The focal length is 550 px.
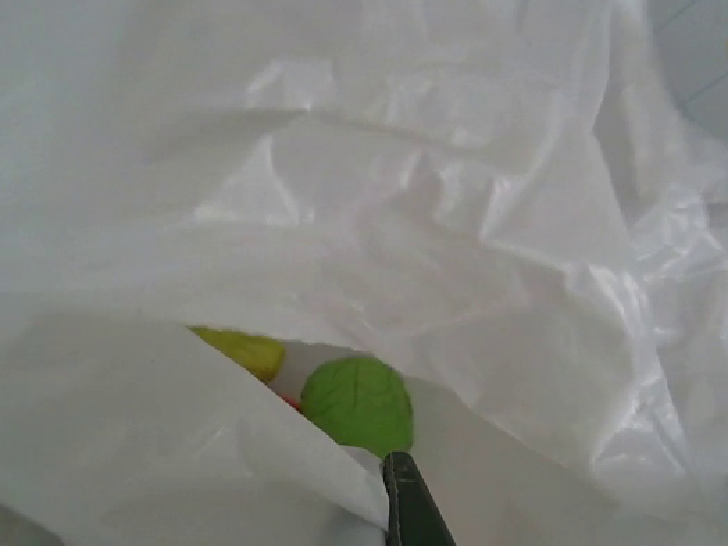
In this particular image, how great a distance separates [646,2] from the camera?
0.535 metres

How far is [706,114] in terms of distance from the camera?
525mm

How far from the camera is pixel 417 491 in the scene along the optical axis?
74 millimetres

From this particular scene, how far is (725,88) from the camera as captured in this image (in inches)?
20.08

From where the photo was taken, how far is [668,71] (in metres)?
0.538
